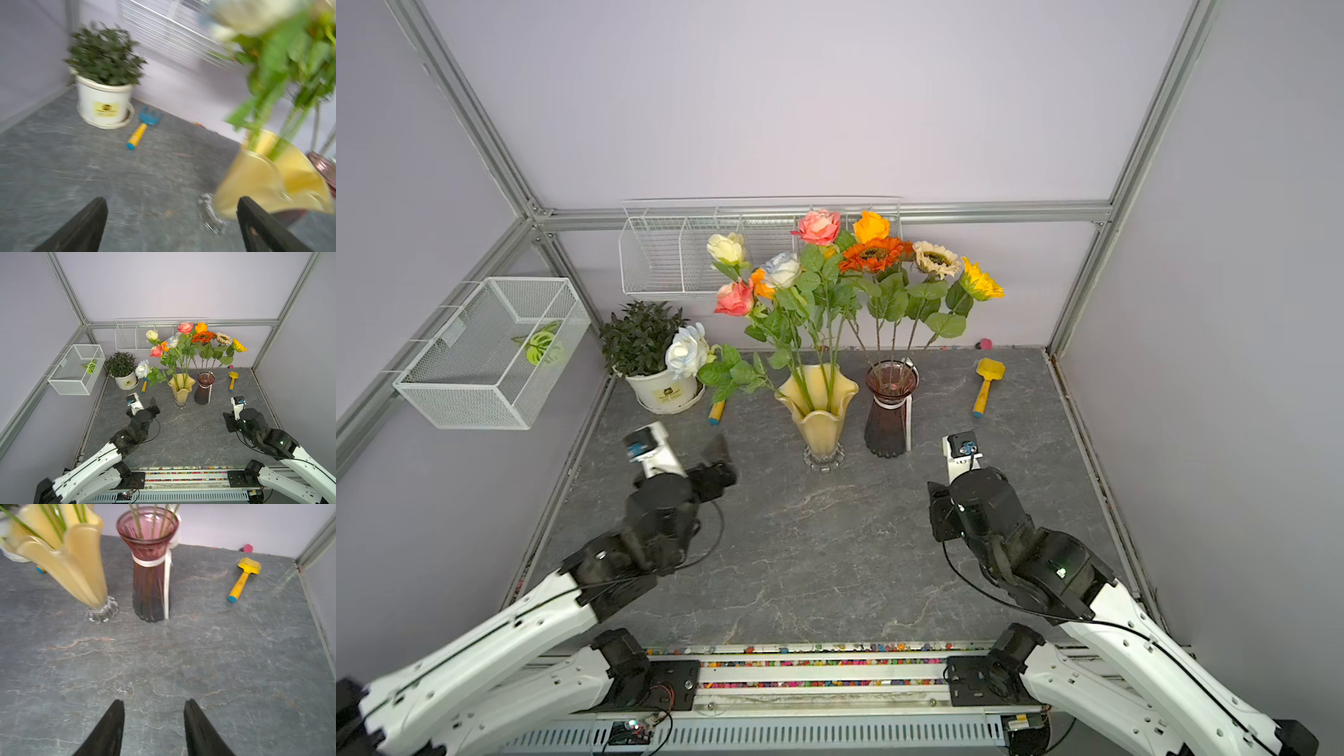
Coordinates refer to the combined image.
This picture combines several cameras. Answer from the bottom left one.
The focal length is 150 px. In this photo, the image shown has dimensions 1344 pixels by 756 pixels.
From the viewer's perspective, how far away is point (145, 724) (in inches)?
11.38

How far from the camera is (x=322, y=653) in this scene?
1.290 feet

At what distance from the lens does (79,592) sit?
0.927 ft

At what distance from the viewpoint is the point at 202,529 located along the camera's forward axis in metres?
0.514

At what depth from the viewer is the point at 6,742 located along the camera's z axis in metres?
0.253

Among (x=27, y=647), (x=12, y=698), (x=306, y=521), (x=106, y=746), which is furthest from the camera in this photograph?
(x=306, y=521)

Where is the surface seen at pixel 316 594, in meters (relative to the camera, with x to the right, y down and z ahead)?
(0.428, -0.096, 0.471)

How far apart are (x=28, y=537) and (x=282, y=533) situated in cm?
65.4

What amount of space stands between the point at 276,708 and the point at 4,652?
63.1cm

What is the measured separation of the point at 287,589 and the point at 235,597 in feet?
0.610

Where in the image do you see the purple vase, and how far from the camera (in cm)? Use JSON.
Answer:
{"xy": [149, 588], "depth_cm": 29.9}

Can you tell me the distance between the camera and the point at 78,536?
201 mm

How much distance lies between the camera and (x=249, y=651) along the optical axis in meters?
0.380

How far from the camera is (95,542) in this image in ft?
0.744

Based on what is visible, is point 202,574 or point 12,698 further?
point 202,574

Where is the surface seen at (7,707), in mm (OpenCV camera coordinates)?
(-335, 151, 276)

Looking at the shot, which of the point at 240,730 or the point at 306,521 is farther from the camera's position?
the point at 306,521

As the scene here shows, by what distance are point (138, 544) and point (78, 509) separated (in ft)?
0.395
